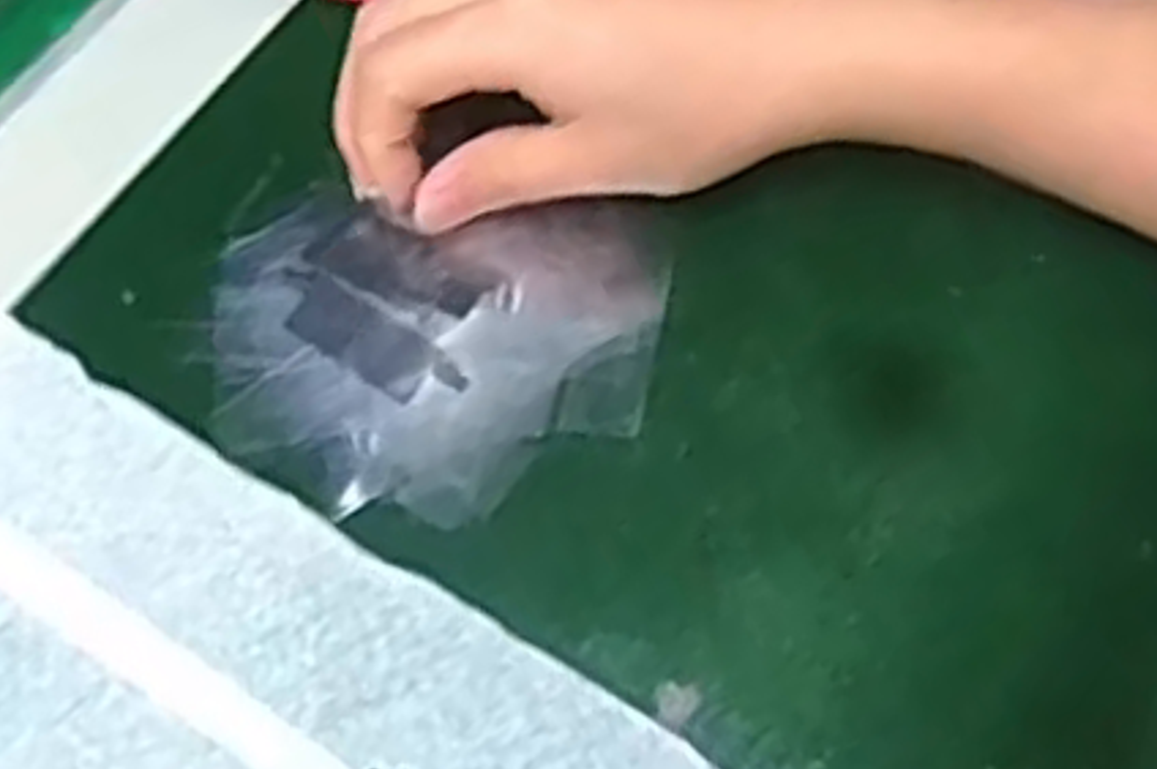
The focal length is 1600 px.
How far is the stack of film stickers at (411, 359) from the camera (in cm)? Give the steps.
Edge pixels: (210, 359), (654, 359)
Physical size ~ 10.8 cm
Size in pixels = 654 - 210 = 444 px
Distance = focal length * physical size / size in pixels = 1600 * 10.8 / 444 = 38.9 cm
